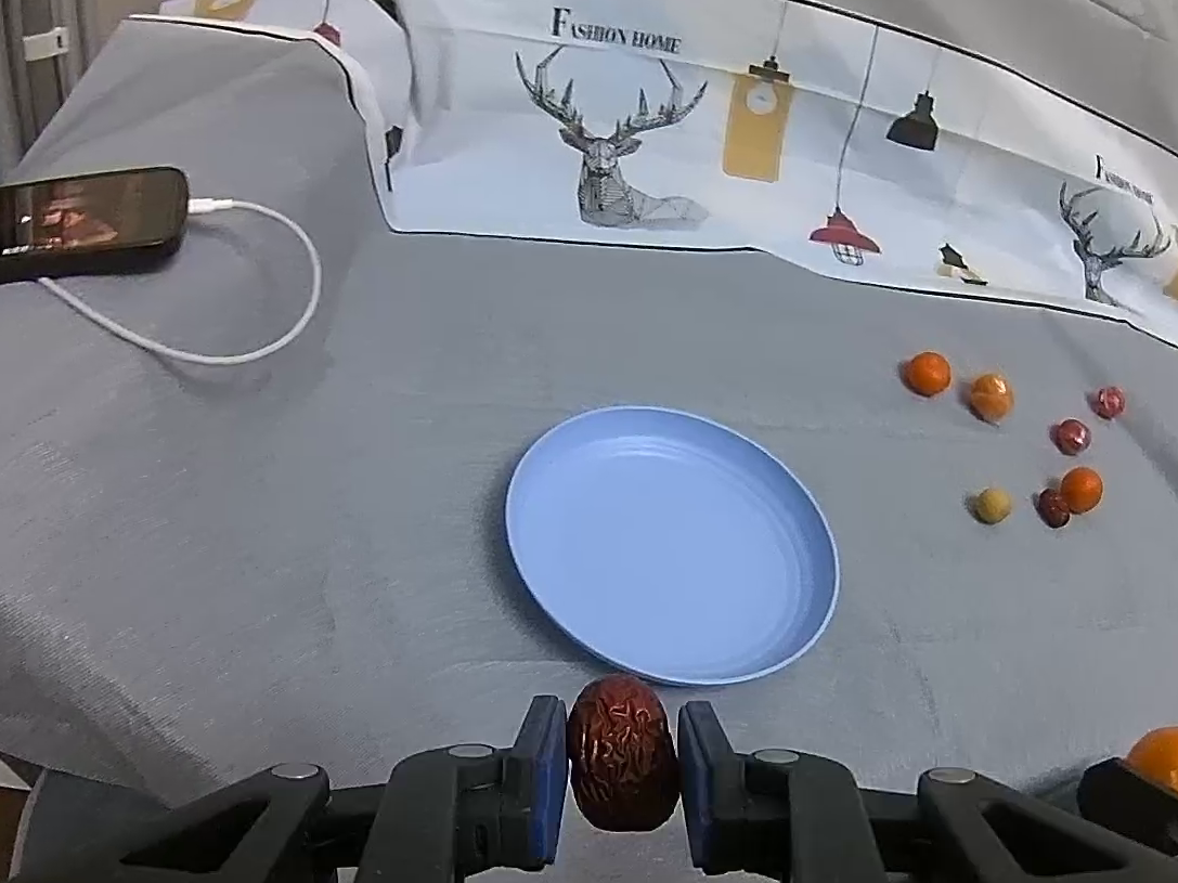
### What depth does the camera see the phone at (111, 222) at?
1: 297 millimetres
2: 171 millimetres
1

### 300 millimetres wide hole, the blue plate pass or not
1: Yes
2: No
1

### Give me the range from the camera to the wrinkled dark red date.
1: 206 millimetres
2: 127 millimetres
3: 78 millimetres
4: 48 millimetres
2

